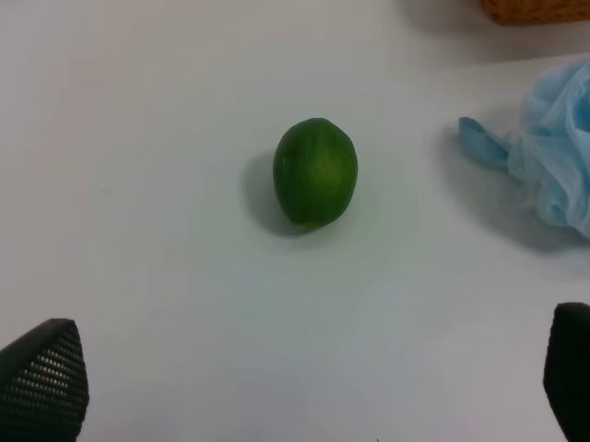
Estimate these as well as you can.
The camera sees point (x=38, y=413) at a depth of 0.100 meters.
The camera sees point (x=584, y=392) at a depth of 0.107 meters.
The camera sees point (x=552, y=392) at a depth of 0.119 meters.
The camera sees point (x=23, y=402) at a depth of 0.095 meters.
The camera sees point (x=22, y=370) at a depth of 0.095 meters.
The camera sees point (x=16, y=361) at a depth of 0.096 meters.
